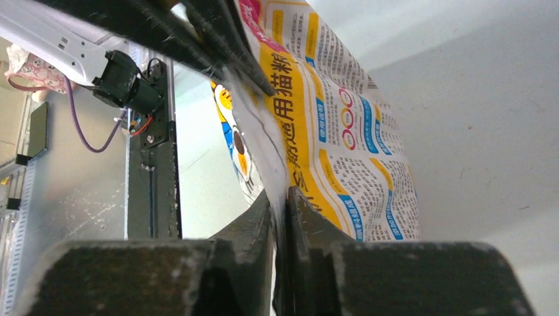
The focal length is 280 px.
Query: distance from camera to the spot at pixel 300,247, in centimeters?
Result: 7.5
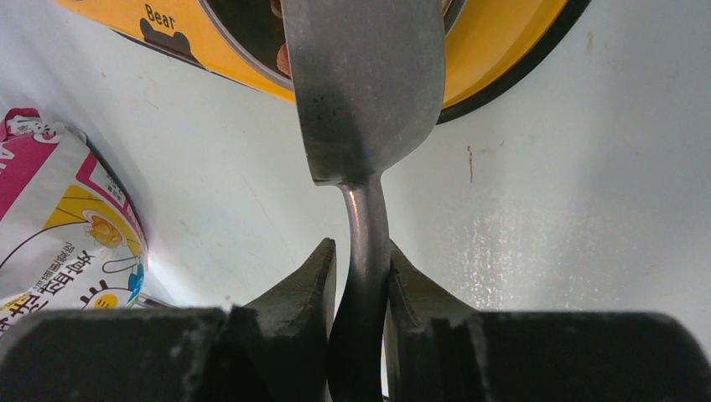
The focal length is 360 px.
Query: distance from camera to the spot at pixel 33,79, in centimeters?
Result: 39.9
